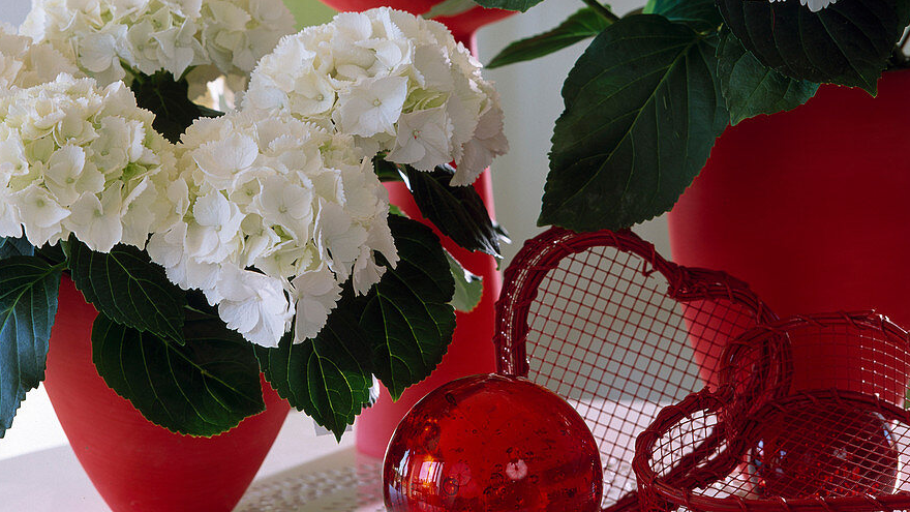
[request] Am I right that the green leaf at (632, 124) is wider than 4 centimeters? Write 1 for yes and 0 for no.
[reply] 1
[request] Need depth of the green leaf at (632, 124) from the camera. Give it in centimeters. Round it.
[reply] The camera is 93 centimeters from the green leaf at (632, 124).
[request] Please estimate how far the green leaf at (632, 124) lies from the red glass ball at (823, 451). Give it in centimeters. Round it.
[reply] I get 20 centimeters.
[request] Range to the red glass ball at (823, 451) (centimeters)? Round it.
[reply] Roughly 91 centimeters from the viewpoint.
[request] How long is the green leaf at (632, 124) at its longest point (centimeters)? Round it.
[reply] I'd guess 12 centimeters.
